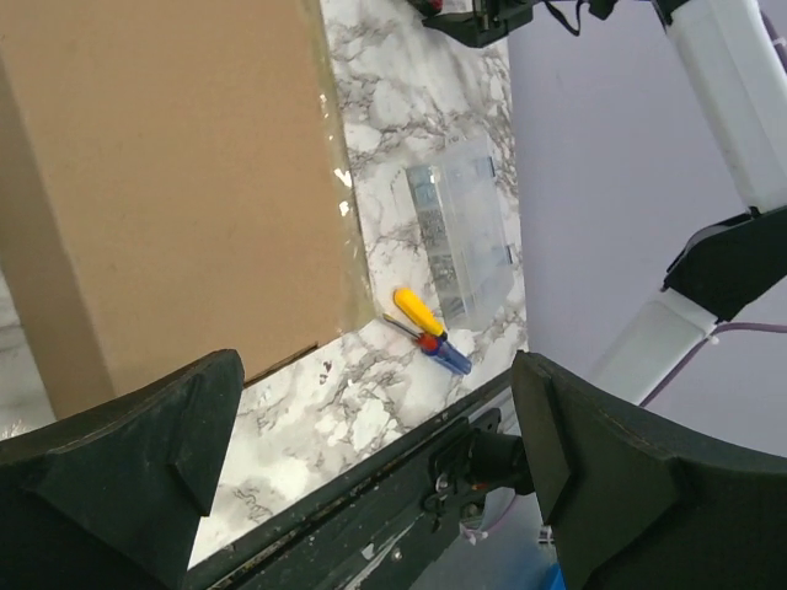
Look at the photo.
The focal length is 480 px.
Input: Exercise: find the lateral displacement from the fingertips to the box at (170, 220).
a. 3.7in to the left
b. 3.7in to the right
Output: a.
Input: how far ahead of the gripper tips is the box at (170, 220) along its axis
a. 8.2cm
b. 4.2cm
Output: a.
